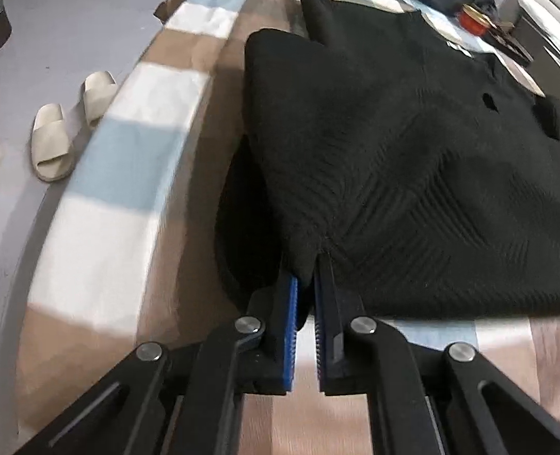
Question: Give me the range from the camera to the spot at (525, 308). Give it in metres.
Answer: 0.19

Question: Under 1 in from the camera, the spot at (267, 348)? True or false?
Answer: False.

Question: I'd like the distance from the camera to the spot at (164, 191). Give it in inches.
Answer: 7

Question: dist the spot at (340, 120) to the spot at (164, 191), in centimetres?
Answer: 12

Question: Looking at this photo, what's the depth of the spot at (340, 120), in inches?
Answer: 8

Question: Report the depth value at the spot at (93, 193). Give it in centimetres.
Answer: 18

